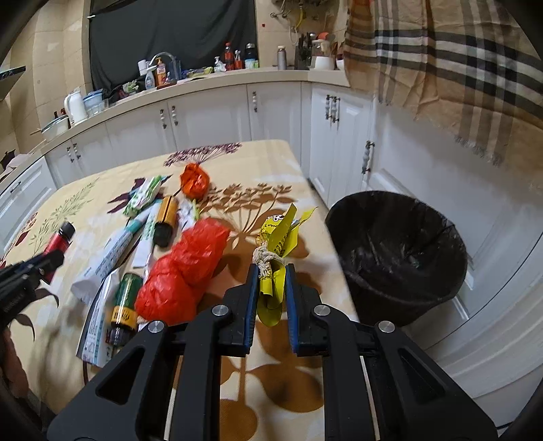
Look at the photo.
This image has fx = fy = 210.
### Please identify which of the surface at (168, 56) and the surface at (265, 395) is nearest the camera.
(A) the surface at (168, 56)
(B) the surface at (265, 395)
B

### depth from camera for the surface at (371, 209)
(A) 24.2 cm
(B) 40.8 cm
B

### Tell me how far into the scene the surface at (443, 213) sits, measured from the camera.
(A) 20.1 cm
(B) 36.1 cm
B

